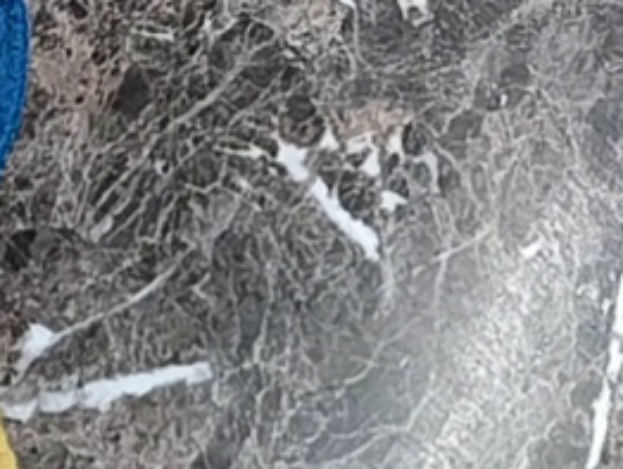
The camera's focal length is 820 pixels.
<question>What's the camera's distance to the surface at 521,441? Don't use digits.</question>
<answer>Nine inches.</answer>
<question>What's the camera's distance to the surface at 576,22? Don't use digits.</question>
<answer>Ten inches.</answer>
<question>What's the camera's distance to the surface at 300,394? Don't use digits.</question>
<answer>Eight inches.</answer>
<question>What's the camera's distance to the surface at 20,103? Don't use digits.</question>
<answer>Seven inches.</answer>
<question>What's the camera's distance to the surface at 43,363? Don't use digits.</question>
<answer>Seven inches.</answer>
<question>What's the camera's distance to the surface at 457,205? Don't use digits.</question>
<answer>Nine inches.</answer>
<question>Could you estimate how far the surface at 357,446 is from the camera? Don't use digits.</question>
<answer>Eight inches.</answer>
